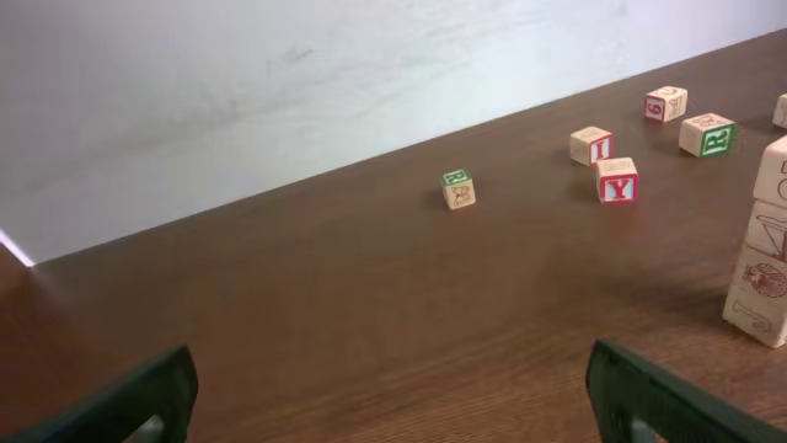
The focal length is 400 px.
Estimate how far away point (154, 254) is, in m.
0.546
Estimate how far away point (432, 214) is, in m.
0.441
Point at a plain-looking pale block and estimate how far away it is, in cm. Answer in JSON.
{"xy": [592, 143], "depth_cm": 42.0}
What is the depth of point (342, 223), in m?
0.479
